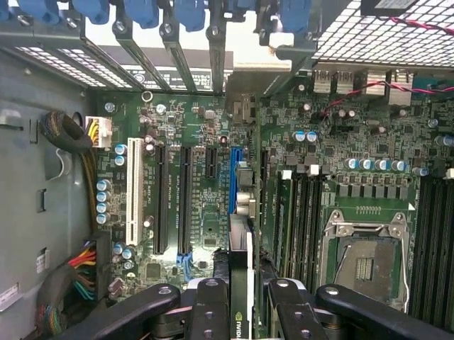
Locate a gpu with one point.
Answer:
(240, 315)

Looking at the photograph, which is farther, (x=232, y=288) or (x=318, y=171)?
(x=318, y=171)

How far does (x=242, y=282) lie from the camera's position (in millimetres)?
124

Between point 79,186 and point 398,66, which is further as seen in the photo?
point 79,186

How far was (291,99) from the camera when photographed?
0.755 ft

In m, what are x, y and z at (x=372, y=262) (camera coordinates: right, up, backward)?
(0.127, -0.077, -0.241)

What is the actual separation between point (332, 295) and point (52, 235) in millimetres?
178

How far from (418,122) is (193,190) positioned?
19.9 cm

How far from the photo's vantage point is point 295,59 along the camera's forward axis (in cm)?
13.2

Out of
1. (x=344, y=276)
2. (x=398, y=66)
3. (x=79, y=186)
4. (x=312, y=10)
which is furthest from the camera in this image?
(x=344, y=276)

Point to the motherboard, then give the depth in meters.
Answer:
[206, 177], 0.227 meters

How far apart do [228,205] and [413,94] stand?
0.180 metres

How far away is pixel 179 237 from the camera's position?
0.769 feet

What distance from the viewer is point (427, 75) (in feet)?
0.687

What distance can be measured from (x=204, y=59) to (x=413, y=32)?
0.360 ft

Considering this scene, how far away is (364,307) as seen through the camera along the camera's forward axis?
0.088 meters

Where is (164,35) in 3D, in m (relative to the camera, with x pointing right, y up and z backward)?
(-0.027, 0.060, -0.120)

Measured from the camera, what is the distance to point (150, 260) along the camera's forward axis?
0.779 ft

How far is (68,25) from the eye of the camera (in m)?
0.118
